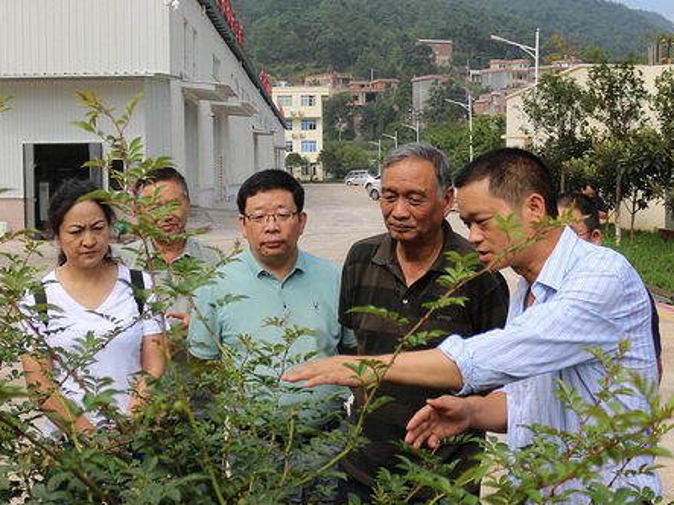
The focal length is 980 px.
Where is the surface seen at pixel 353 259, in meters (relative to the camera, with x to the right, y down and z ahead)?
(0.05, 0.02, 3.13)

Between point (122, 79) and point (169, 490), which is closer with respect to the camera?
point (169, 490)

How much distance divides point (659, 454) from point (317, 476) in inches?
24.7

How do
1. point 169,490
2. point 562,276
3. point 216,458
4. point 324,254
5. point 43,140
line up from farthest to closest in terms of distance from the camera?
point 43,140 → point 324,254 → point 562,276 → point 216,458 → point 169,490

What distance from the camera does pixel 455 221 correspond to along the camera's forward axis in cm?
3390

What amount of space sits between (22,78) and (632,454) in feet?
71.9

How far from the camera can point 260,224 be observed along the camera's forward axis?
122 inches

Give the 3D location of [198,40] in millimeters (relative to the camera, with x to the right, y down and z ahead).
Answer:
(-4063, -6224, 28632)

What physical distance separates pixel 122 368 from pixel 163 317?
4.89 feet

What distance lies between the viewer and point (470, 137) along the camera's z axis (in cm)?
3973

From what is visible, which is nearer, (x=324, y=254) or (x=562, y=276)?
(x=562, y=276)

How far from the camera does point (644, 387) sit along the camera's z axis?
1.49m

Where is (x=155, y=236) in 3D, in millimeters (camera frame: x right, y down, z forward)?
(-315, -28, 1693)

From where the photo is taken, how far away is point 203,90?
2738 centimetres

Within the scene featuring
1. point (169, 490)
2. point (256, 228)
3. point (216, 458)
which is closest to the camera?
point (169, 490)

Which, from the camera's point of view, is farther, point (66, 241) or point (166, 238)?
point (66, 241)

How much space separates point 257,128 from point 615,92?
1223 inches

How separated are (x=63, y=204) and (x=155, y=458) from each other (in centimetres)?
191

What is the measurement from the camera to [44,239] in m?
2.36

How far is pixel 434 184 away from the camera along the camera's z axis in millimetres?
2976

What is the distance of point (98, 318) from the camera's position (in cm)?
316

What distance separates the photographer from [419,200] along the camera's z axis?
2.96m

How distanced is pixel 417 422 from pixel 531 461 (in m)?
0.50
